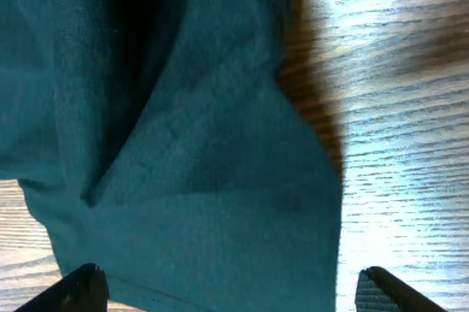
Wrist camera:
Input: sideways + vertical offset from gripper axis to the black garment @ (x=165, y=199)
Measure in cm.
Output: Move 2.9 cm left and 2.5 cm down.
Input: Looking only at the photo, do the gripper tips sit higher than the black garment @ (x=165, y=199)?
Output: No.
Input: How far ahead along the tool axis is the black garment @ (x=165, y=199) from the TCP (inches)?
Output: 3.1 in.
